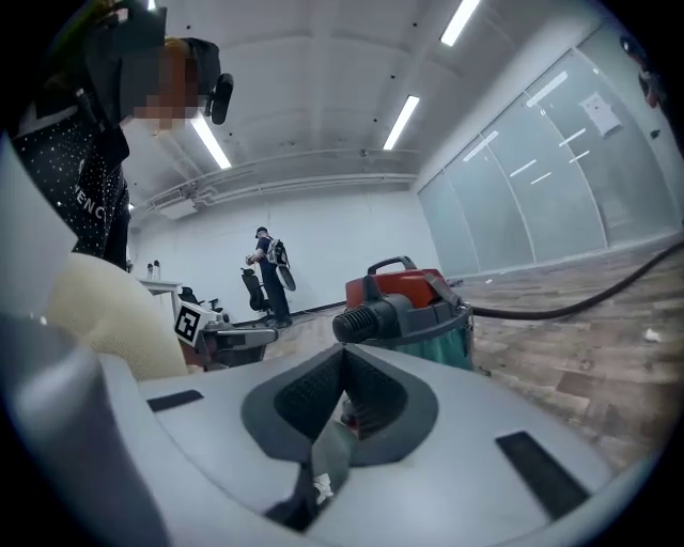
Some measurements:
From where this photo was taken, how far away is the spot at x=330, y=302?
(a) 6.0 feet (b) 23.0 feet (c) 11.7 feet (d) 3.0 feet
(c) 11.7 feet
The spot at x=309, y=298 vs the spot at x=415, y=316, which is nearer the lens?
(a) the spot at x=309, y=298 (b) the spot at x=415, y=316
(b) the spot at x=415, y=316
Guess how far the spot at x=405, y=128 is from the lens.
(a) 9.7 feet (b) 15.0 feet (c) 6.2 feet (d) 4.0 feet
(a) 9.7 feet
Estimate depth: the spot at x=444, y=227.
(a) 11.3 feet (b) 20.1 feet
(a) 11.3 feet
need distance the spot at x=309, y=298 to the spot at x=444, y=227
(a) 20.5 feet (b) 6.8 feet (c) 3.9 feet (d) 11.8 feet
(d) 11.8 feet
Depth-wise, which is further back, the spot at x=336, y=183 or the spot at x=273, y=157?
(a) the spot at x=273, y=157 (b) the spot at x=336, y=183
(b) the spot at x=336, y=183
